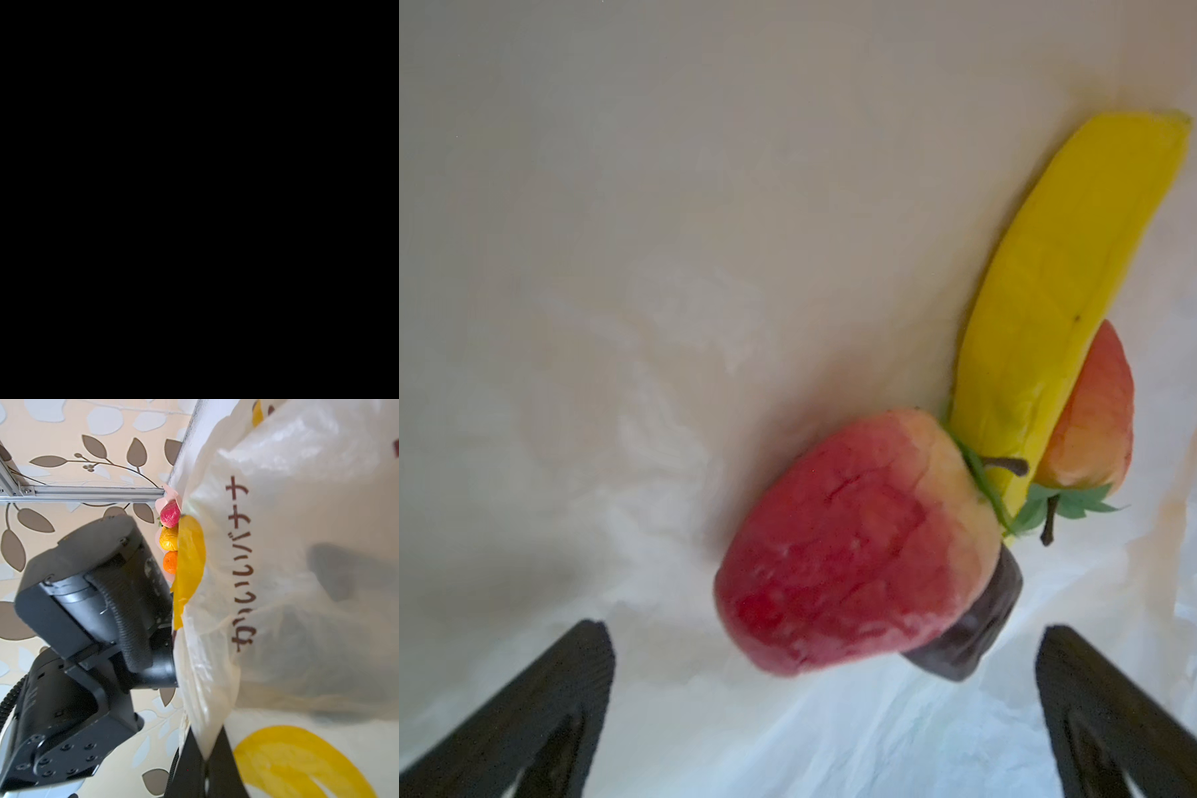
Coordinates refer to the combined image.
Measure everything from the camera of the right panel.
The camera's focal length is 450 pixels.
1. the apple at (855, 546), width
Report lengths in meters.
0.064 m
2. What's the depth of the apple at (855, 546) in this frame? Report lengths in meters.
0.096 m
